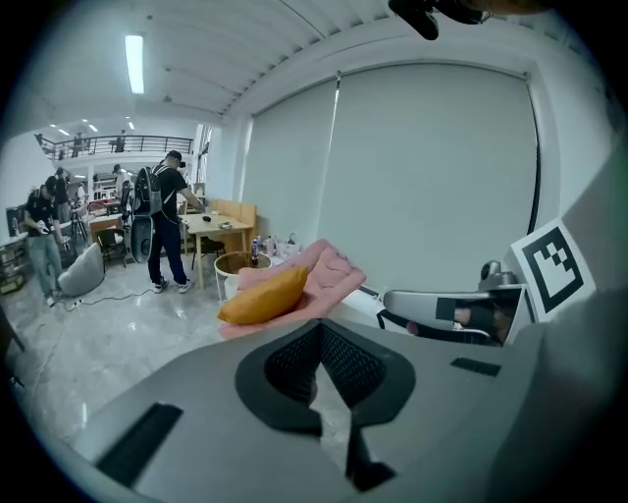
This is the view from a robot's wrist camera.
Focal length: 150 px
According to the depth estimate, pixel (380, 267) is 118 cm from the camera.
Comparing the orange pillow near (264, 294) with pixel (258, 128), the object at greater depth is pixel (258, 128).
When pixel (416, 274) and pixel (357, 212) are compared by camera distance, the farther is pixel (357, 212).
